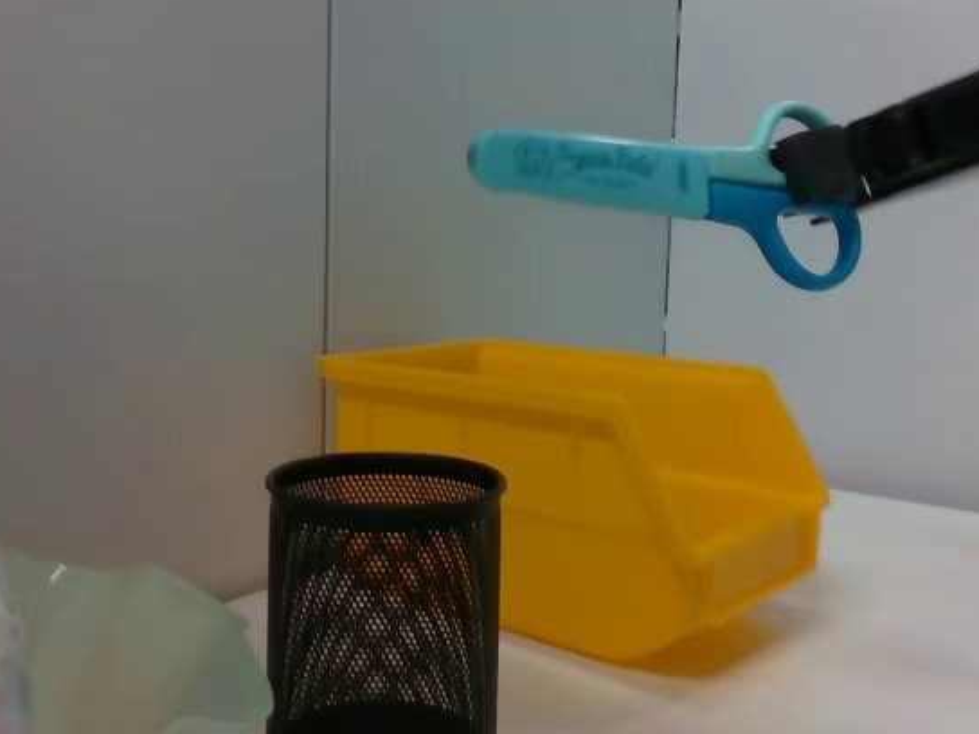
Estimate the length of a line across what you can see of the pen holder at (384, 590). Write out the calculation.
True size ≈ 7.5 cm
Opposite edges: (269, 592), (499, 592)
Apparent size = 499 - 269 = 230 px
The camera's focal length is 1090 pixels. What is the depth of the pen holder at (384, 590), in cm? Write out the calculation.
Distance = focal length × true size / apparent size = 1090 × 7.5 / 230 = 35.5 cm
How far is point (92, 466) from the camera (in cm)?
48.4
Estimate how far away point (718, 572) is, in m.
0.452
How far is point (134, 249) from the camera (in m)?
0.493
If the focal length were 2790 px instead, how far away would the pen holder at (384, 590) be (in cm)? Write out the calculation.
Distance = focal length × true size / apparent size = 2790 × 7.5 / 230 = 91.0 cm
